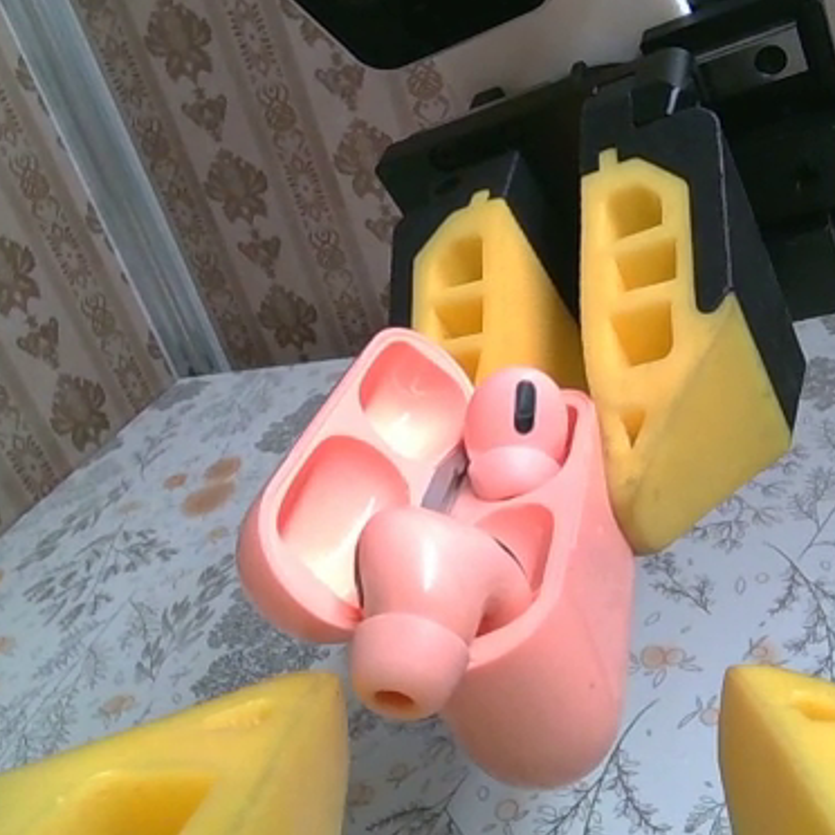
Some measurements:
Input: Suppose the lid and the earbud at [517, 420] swapped spots. In the image, which side of the lid would the earbud at [517, 420] then be on: right or left?
Output: left
Input: In 'from the camera, the lid is on the ___ of the earbud at [517, 420]', which option is incorrect, left or right?
Output: right
